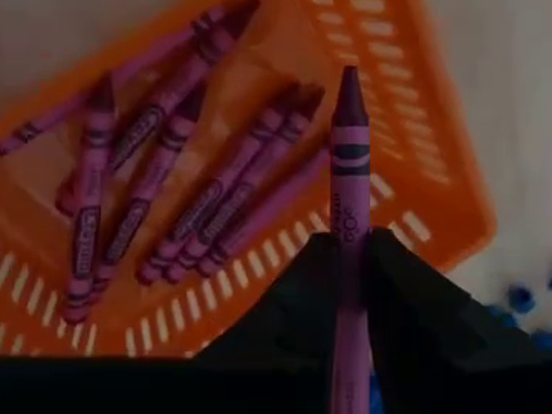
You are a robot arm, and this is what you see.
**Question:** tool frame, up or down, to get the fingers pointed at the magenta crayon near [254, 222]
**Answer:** down

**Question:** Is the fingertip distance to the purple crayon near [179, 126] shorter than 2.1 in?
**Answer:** nope

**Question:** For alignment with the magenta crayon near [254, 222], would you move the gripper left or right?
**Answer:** left

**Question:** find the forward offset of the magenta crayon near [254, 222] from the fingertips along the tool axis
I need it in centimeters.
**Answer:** 7.2

